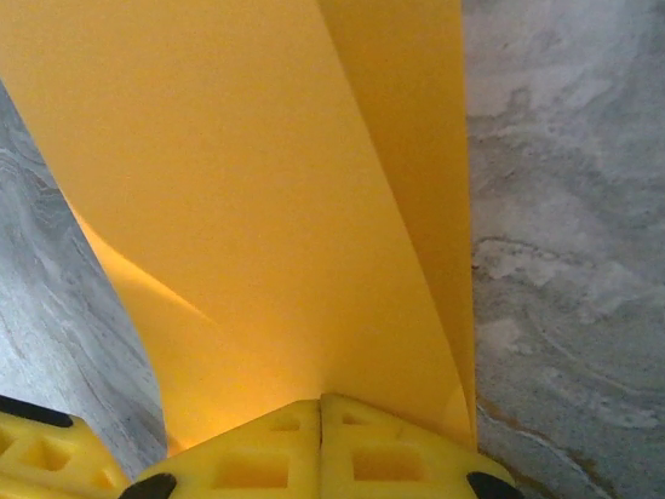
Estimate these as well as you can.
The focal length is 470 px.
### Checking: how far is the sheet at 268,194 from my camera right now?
around 8.7cm

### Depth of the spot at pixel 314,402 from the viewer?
around 8.7cm

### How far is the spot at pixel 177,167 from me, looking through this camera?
around 10.2cm

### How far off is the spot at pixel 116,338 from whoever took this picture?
around 15.6cm

